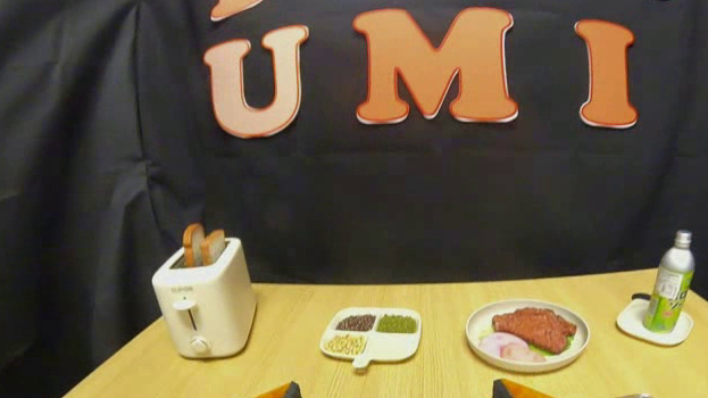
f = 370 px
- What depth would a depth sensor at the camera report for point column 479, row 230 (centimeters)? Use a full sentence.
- From the viewpoint of this photo, point column 479, row 230 is 82.4 centimeters away.
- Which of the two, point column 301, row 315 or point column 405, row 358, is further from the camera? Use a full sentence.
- As for point column 301, row 315 and point column 405, row 358, the farther away is point column 301, row 315.
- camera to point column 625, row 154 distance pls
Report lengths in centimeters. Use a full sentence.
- From the lens, point column 625, row 154 is about 71.0 centimeters away.
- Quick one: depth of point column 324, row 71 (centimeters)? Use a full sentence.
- Point column 324, row 71 has a depth from the camera of 82.8 centimeters.
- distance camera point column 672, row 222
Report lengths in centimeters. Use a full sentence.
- Along the camera's viewing axis, point column 672, row 222 is 70.4 centimeters out.
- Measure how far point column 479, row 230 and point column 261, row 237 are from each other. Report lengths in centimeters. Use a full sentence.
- A straight line from point column 479, row 230 to point column 261, row 237 would be 55.0 centimeters long.
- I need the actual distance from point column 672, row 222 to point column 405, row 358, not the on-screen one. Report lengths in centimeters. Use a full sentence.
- The distance from point column 672, row 222 to point column 405, row 358 is 80.5 centimeters.
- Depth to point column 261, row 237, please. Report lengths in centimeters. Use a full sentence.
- Point column 261, row 237 is at a depth of 96.0 centimeters.
